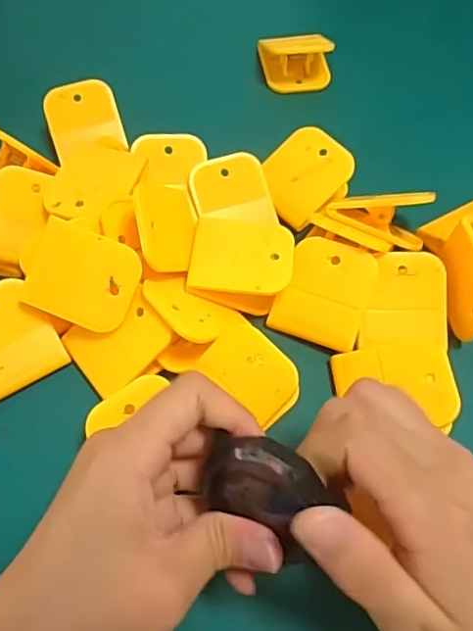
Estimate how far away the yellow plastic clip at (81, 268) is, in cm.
28.9
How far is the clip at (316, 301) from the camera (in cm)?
30.3
